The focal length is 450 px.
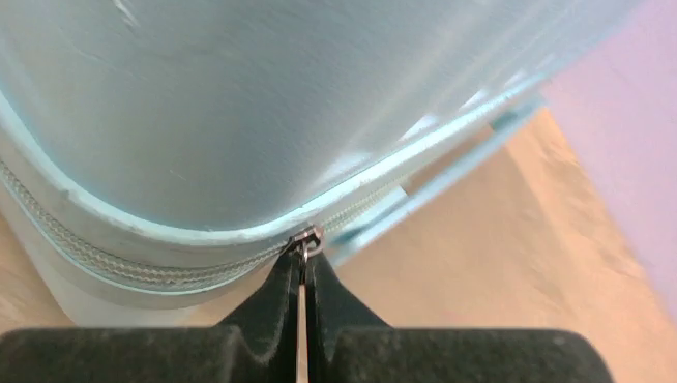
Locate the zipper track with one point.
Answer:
(118, 266)

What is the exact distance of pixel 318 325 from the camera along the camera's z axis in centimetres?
8.3

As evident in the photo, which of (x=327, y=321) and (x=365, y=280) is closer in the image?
(x=327, y=321)

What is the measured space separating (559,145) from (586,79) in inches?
3.37

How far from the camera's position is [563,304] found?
376mm

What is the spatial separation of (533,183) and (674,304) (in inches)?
7.48

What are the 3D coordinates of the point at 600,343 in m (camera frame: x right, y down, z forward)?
(0.213, 0.124, 0.380)

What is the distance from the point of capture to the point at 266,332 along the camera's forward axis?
0.078 m

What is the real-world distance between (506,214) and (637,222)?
0.637ft

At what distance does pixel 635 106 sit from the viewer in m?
0.481

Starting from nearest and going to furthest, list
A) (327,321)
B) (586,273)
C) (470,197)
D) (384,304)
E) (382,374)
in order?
(382,374) → (327,321) → (384,304) → (470,197) → (586,273)

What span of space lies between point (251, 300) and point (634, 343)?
1.399 ft

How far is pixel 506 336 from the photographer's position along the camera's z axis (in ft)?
0.114

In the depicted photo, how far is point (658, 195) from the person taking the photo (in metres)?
0.472

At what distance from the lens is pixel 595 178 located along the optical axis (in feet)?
1.668

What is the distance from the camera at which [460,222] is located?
35.6 centimetres

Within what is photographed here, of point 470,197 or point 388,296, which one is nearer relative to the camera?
point 388,296

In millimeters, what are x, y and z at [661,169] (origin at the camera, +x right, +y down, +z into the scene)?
(322, -22, 468)
